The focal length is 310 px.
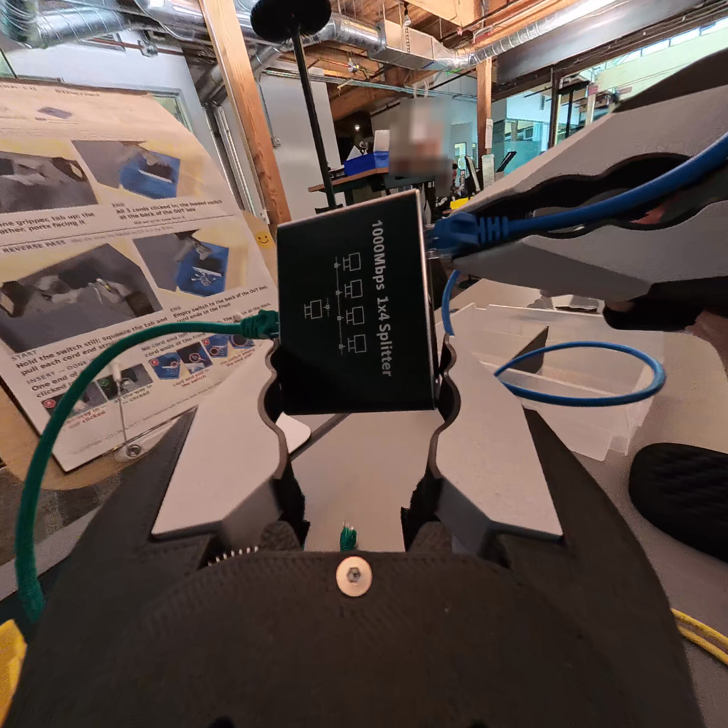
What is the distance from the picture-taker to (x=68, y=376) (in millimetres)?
287

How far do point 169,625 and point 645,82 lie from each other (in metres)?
7.993

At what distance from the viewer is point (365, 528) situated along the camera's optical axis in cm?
33.5

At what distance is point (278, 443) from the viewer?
3.11 inches

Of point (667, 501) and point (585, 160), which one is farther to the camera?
point (667, 501)

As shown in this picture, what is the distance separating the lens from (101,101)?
0.382 m

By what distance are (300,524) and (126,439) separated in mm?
199

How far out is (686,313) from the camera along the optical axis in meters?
0.123

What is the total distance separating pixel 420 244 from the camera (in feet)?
0.374

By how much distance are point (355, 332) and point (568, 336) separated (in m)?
0.516

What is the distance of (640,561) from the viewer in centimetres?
5.5

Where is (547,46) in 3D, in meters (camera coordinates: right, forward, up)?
(2.804, 4.671, 4.862)

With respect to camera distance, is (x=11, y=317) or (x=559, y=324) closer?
(x=11, y=317)

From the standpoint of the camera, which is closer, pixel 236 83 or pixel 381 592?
pixel 381 592

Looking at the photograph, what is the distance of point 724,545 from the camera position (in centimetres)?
25.2

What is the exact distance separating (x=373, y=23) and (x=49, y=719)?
5613mm

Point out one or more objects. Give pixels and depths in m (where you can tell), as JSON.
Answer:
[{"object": "blue plug", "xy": [453, 232], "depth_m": 0.117}, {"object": "black pole", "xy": [311, 106], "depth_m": 1.684}, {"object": "green cord", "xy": [67, 399]}, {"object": "instruction sheet", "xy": [98, 256], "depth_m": 0.311}, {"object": "clear plastic bin", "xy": [571, 394]}, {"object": "yellow cord", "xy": [705, 642]}]

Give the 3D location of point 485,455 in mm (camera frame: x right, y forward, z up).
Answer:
(30, 75, -22)
